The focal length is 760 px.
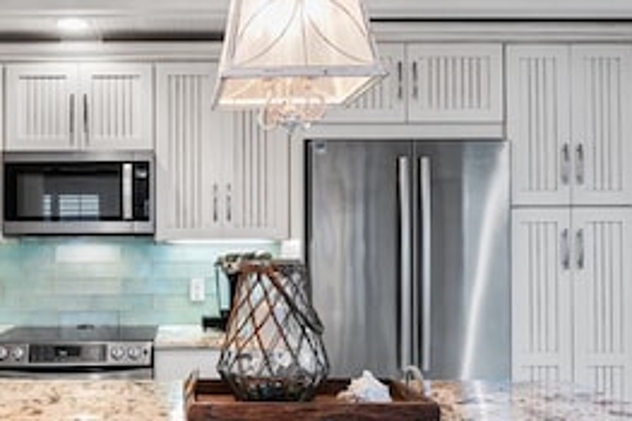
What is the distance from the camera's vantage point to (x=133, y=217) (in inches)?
148

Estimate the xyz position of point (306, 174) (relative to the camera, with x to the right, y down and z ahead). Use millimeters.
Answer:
(-70, -179, 3885)

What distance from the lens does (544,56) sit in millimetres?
4117

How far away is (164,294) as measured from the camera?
162 inches

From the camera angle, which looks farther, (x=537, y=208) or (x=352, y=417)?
(x=537, y=208)

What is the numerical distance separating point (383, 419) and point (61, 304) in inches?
110

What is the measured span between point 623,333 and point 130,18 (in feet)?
9.43

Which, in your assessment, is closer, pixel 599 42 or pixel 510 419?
pixel 510 419

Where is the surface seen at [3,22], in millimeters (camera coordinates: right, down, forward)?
(-1536, -926, 3536)

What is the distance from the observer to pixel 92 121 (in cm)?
381

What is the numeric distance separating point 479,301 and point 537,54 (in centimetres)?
128

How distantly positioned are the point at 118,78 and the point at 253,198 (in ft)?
3.08

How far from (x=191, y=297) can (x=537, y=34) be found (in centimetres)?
222

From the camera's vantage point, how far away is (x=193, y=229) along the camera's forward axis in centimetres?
388

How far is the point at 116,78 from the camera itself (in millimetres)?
3839

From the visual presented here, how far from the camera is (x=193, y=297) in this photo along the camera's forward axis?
4.14 m

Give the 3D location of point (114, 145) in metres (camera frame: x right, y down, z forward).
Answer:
(-1.05, -0.34, 3.81)

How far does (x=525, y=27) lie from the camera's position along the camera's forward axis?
4054mm

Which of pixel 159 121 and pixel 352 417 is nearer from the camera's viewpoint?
pixel 352 417

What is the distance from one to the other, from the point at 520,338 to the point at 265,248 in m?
1.37

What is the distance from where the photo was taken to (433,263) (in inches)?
151
